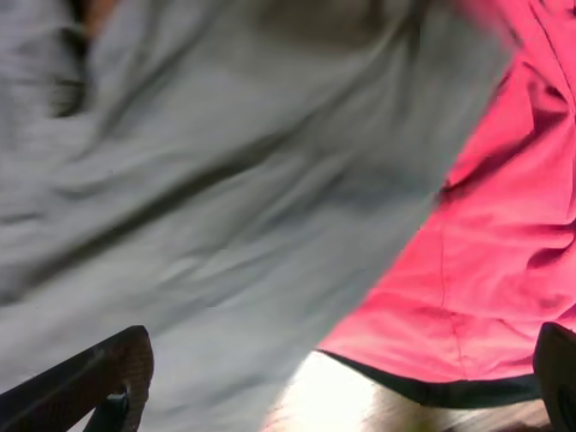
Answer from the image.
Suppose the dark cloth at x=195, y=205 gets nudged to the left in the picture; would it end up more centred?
no
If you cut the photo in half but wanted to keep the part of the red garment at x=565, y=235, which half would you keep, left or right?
right
